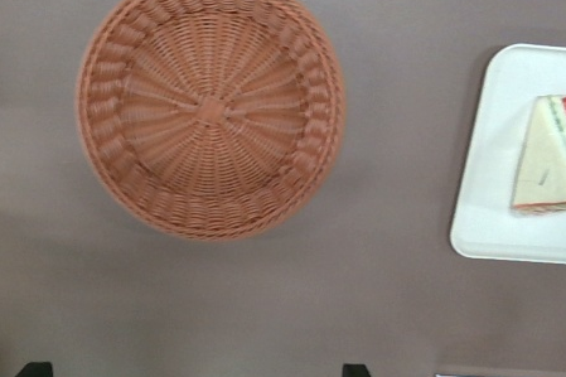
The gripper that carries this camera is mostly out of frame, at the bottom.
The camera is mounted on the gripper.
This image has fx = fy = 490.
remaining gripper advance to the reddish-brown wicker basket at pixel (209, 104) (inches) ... 17.0
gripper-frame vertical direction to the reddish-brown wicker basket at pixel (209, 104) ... up
